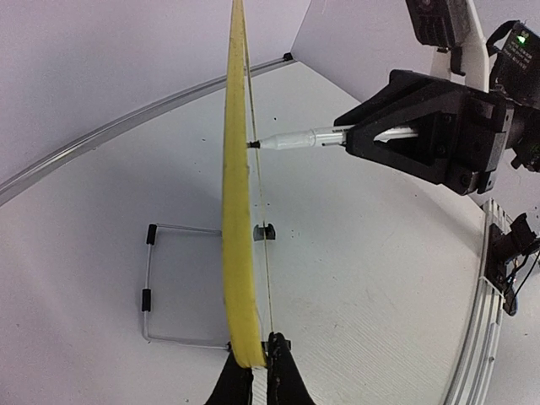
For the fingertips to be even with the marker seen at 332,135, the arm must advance 8.8 cm.
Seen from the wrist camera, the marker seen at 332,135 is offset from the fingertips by 3.7 cm to the right.
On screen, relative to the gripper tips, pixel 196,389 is lower.
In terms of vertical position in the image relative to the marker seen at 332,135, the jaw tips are further down.
